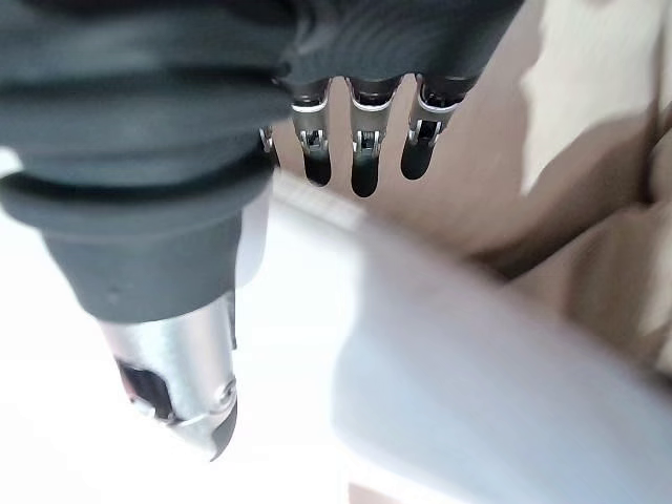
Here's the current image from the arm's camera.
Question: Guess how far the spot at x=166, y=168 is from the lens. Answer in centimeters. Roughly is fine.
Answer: 5 centimeters

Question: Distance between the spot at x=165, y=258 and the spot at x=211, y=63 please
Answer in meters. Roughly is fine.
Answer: 0.03 meters

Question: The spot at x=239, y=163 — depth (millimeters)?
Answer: 60 millimeters

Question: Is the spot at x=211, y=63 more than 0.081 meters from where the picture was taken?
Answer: no

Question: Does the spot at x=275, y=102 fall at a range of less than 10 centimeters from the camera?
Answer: yes

